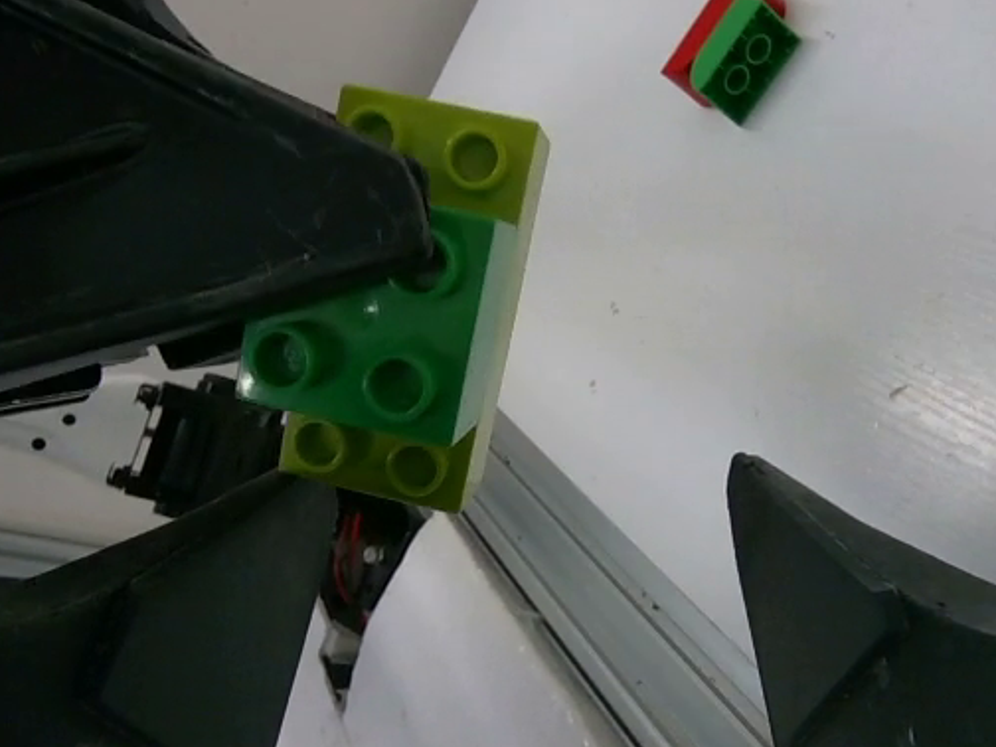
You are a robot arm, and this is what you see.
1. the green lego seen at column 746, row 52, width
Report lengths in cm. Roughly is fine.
About 4 cm.
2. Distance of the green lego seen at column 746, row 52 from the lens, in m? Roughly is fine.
About 0.35 m.
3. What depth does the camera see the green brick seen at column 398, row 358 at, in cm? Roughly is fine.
About 10 cm.
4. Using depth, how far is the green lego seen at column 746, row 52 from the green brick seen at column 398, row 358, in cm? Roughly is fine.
About 31 cm.
